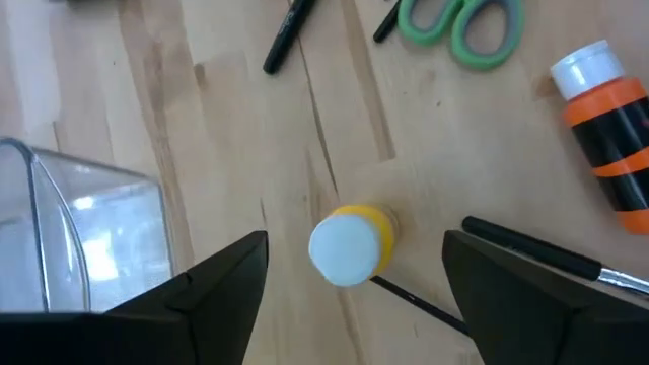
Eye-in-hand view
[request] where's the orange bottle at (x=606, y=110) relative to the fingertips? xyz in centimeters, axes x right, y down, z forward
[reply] (12.8, -5.6, 5.0)
